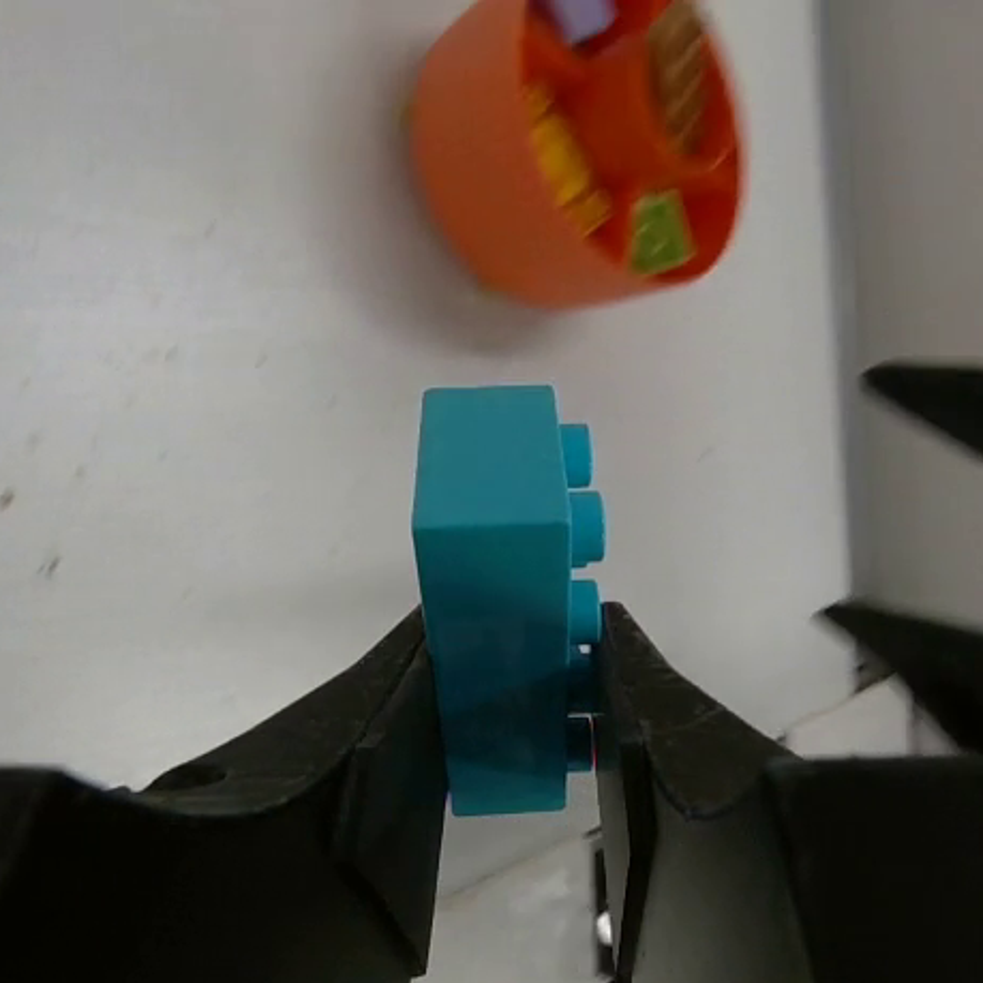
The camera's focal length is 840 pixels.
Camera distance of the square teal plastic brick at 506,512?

4.1 inches.

